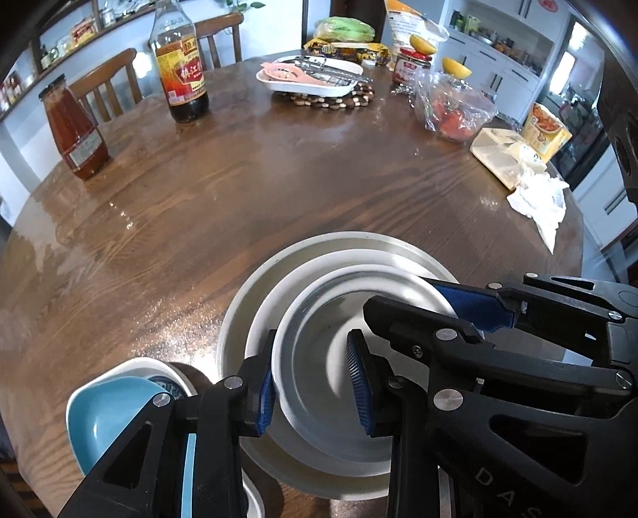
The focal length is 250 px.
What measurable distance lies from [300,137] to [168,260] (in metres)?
0.20

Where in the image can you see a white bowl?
[319,359]

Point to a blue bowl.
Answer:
(108, 414)

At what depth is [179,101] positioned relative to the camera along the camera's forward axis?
0.794 ft

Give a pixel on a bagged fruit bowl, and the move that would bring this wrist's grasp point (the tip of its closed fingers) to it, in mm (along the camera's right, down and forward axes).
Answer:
[451, 108], offset (173, -246, 98)

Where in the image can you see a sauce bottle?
[76,128]

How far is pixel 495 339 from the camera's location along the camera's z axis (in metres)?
0.17

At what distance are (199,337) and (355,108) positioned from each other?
1.185 feet

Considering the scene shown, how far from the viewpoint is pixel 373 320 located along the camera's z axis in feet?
0.33

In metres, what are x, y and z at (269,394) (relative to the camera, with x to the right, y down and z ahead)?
(-0.017, 0.043, 0.078)

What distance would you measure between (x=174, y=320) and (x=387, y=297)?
155 mm

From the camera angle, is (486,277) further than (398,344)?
Yes

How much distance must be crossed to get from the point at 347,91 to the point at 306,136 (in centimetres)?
9.8

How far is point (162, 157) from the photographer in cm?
24.7

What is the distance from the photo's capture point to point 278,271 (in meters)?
0.12

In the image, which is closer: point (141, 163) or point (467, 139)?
point (141, 163)

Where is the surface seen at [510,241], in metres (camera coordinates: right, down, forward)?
(0.223, -0.036, 0.217)

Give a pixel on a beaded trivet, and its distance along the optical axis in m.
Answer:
(334, 102), 0.293 m

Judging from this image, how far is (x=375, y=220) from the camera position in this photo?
213 millimetres

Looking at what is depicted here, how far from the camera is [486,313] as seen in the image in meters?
0.09

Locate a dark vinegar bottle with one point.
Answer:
(182, 68)

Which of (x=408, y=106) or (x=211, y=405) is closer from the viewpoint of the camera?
(x=211, y=405)

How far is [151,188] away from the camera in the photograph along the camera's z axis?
22.3cm
